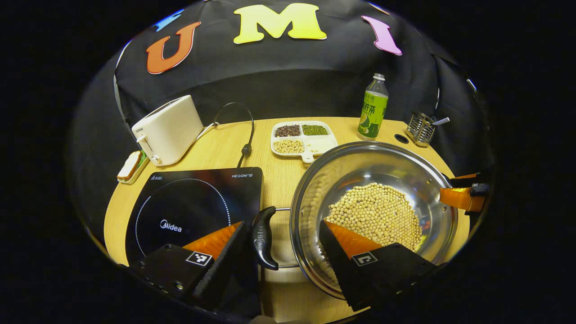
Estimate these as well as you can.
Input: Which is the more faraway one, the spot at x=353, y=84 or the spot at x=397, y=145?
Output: The spot at x=353, y=84 is the more distant one.
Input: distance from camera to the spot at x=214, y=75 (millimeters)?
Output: I'd say 370 mm.
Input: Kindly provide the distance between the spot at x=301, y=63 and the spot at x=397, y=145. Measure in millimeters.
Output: I'd say 429 mm.
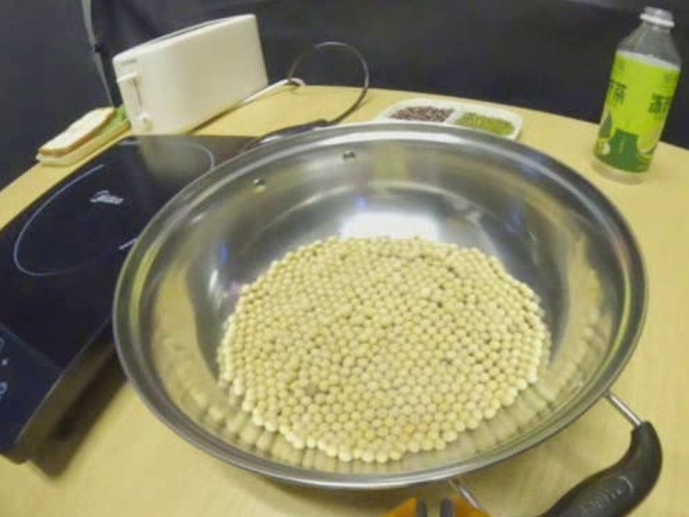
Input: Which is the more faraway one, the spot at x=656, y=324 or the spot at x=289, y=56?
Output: The spot at x=289, y=56 is the more distant one.
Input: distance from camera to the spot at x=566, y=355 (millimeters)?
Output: I'd say 202 mm.
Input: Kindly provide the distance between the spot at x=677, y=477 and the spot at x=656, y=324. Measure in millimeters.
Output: I'd say 126 mm.
